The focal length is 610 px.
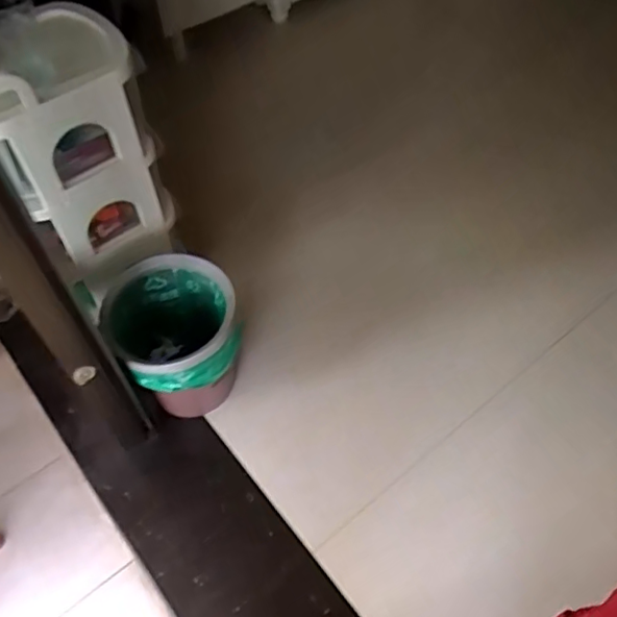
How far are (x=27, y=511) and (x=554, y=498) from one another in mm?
1175

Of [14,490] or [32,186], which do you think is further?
[14,490]

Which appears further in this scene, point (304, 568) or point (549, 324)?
point (549, 324)

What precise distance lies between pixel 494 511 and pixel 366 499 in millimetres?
285

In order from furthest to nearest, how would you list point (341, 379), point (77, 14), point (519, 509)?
point (341, 379)
point (519, 509)
point (77, 14)

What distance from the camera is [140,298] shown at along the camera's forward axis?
135.6 centimetres

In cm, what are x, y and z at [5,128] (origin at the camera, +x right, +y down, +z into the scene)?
(-52.3, -31.1, 105.7)

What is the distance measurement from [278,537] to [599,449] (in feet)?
2.554

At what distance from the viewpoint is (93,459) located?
1420 mm

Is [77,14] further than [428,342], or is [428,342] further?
[428,342]

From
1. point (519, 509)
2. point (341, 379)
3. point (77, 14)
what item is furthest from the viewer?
point (341, 379)

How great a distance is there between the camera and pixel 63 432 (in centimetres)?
145.0

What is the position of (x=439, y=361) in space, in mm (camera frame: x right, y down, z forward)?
(327, 132, 1530)

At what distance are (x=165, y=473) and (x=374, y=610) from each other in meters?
0.528

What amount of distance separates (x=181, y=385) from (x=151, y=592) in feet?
1.466

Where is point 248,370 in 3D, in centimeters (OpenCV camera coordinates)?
(-14.7, 15.2, 150.3)

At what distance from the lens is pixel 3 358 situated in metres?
1.533

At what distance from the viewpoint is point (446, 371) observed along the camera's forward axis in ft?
4.923

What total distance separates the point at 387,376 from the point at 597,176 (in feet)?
4.035

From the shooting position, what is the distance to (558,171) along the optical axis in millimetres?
2248

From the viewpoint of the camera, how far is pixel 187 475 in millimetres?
1358

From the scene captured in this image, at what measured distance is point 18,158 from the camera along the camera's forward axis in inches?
42.59

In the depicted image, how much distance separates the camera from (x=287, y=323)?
1.601 metres
